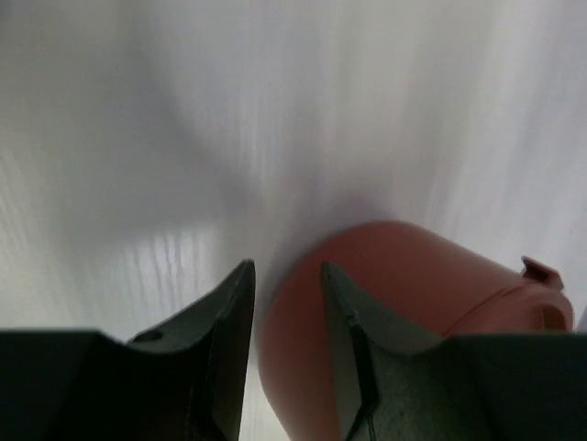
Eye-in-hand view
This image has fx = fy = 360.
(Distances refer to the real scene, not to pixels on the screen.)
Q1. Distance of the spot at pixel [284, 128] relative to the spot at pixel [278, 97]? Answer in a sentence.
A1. The distance is about 0.5 inches.

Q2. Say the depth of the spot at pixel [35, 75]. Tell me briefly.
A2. 4.4 inches.

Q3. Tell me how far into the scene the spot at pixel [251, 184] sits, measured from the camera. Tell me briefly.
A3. 6.5 inches, roughly.

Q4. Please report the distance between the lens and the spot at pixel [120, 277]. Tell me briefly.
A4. About 5.9 inches from the camera.

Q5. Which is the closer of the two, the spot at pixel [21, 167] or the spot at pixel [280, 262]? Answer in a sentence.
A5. Pretty sure it's the spot at pixel [21, 167].

